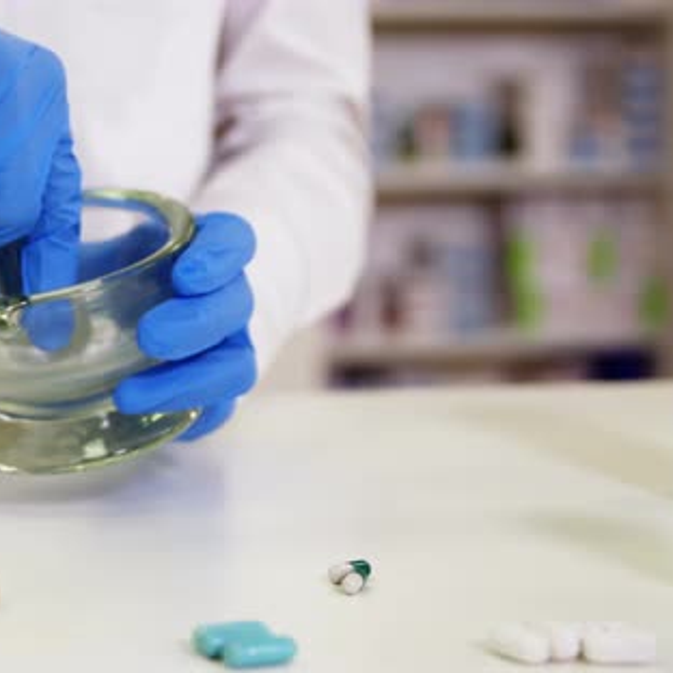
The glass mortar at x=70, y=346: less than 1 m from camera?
yep
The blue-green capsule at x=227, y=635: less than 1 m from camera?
yep
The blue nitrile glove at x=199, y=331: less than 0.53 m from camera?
nope
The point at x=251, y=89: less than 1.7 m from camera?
yep
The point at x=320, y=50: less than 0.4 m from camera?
nope
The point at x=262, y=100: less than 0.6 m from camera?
nope
